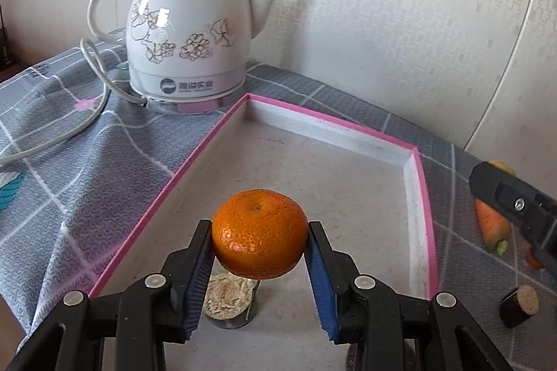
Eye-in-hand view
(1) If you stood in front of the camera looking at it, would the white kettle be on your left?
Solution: no
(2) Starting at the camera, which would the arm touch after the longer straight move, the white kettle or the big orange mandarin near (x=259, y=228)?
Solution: the white kettle
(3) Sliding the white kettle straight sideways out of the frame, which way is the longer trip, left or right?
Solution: right
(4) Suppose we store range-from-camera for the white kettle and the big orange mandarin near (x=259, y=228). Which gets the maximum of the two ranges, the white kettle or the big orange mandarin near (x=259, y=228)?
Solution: the white kettle
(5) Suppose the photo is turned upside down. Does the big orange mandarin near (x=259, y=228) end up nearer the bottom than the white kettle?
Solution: no
